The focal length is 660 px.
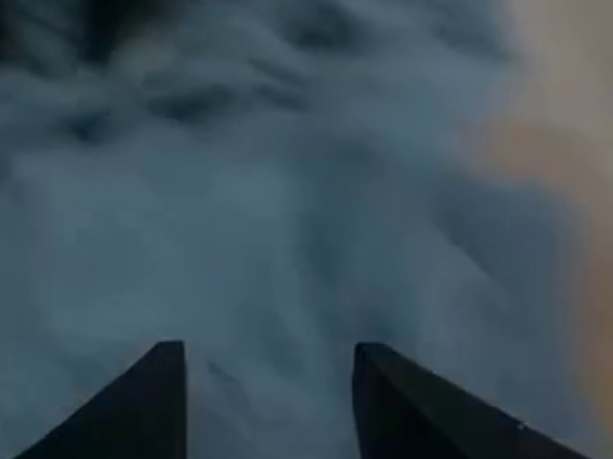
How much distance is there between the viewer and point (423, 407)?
3.25 inches

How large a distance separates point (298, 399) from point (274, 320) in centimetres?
2.2

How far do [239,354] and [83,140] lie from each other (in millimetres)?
88

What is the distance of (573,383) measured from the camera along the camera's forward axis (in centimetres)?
19.6

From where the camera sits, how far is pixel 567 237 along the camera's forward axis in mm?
238

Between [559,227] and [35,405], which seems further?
[559,227]

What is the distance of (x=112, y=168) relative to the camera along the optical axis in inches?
7.80

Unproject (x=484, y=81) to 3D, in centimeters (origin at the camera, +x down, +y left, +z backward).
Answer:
(-5.9, -6.9, -27.7)

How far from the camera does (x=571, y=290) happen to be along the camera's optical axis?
22.3 centimetres

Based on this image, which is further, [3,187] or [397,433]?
[3,187]

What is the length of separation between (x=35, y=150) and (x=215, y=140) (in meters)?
0.057

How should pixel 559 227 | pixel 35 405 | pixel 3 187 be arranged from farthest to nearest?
pixel 559 227, pixel 3 187, pixel 35 405

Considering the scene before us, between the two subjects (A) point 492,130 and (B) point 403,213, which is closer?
(B) point 403,213

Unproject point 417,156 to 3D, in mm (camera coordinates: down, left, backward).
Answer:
(-24, -36, -230)

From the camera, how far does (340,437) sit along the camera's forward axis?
16.5 centimetres

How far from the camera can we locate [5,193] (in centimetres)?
18.7

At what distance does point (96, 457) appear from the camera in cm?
6.3

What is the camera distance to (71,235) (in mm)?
180

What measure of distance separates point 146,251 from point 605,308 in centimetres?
14.9

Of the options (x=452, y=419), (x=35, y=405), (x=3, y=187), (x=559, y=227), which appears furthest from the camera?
(x=559, y=227)

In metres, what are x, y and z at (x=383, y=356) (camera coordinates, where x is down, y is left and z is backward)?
(0.019, -0.011, -0.101)

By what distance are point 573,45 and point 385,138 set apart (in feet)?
0.443

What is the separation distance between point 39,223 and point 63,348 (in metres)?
0.041
